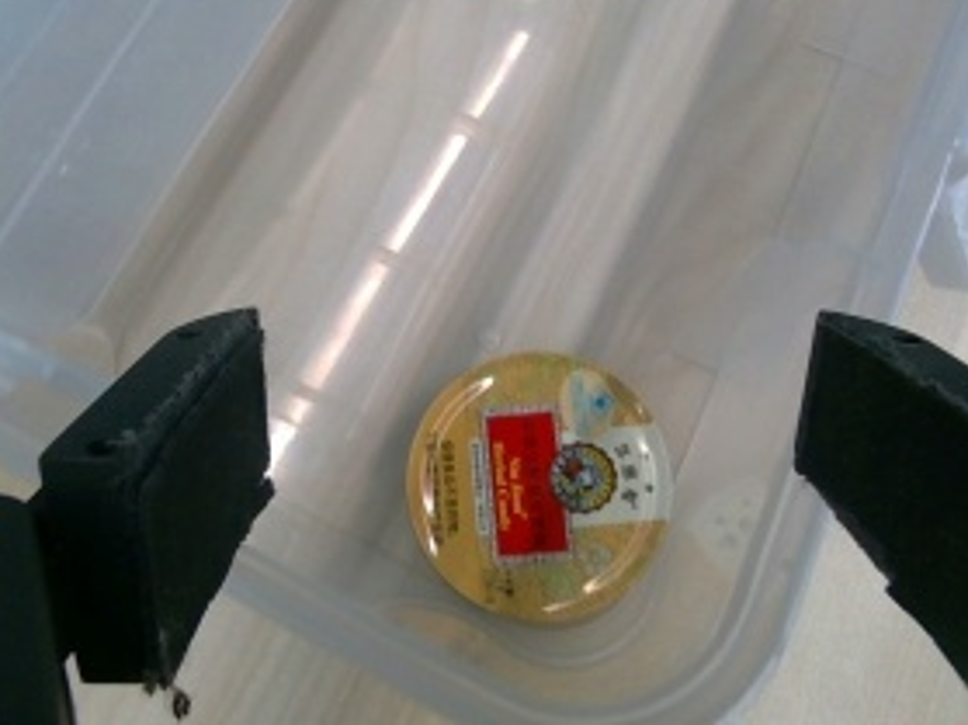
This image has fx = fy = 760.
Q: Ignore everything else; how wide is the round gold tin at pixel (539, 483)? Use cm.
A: 6.9 centimetres
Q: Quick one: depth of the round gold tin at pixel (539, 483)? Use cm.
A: 19.9 centimetres
